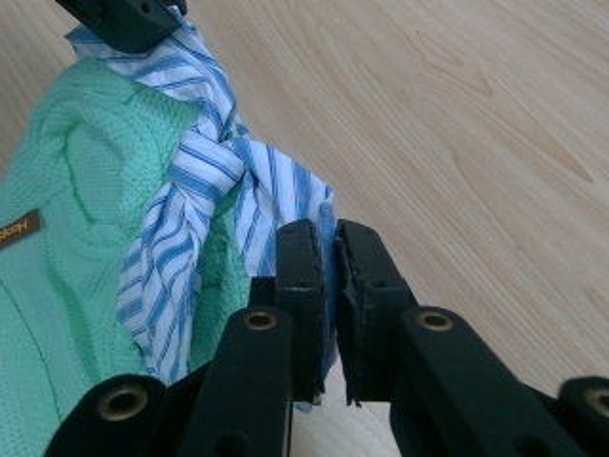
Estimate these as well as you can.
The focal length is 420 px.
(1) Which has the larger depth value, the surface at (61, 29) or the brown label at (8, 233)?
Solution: surface at (61, 29)
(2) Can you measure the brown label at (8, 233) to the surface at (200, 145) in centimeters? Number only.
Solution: 14.3
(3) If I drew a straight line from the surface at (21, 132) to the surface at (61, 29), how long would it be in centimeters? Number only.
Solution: 7.3
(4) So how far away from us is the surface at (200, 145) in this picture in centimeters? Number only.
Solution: 9.8
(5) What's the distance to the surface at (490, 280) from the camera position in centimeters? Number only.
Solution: 20.0
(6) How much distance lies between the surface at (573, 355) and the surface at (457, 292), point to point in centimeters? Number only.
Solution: 5.7
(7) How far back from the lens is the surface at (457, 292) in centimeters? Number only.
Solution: 19.6
